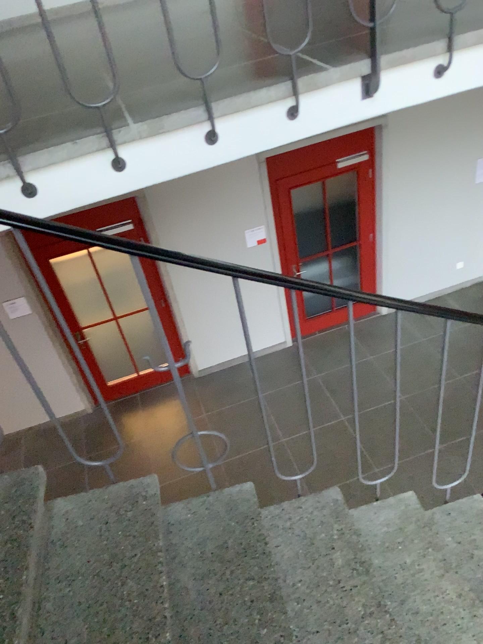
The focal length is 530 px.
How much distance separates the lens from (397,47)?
1984 mm

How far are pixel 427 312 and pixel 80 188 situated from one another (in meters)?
1.14

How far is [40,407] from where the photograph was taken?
1395 millimetres

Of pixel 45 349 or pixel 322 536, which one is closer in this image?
pixel 45 349

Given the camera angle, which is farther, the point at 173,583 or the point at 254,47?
the point at 254,47

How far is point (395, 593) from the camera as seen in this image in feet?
5.48

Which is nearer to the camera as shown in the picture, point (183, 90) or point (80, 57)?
point (183, 90)

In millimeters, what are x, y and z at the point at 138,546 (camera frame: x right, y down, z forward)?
(-278, 629, 1447)

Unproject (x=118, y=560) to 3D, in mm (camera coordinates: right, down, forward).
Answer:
(-326, 656, 1417)

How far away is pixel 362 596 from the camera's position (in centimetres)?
156

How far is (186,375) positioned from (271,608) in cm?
67

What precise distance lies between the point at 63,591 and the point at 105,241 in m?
0.91

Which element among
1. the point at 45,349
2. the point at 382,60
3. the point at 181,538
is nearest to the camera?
the point at 45,349

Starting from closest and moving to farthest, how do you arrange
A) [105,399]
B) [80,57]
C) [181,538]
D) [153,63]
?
[105,399]
[181,538]
[153,63]
[80,57]

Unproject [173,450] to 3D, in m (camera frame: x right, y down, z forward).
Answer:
(-0.20, 0.41, 1.62)

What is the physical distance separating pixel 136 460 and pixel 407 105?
5.06 feet

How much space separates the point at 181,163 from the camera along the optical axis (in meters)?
1.79

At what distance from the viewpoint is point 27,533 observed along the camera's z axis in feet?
4.59

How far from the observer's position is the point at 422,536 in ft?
6.17

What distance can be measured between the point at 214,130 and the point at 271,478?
1.18m

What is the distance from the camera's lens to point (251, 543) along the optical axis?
1.56m

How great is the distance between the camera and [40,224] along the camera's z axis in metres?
1.17

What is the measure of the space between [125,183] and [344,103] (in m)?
0.80
